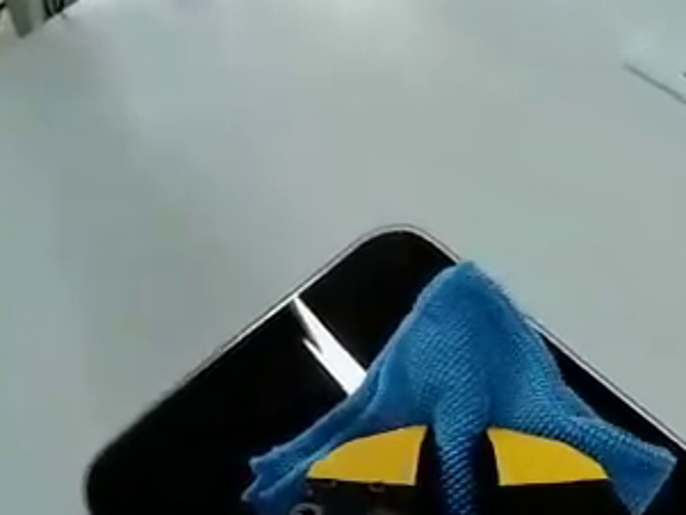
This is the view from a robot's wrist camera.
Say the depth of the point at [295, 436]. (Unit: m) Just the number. 0.141
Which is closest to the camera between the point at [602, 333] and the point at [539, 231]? point at [602, 333]
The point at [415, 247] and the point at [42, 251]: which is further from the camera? point at [42, 251]
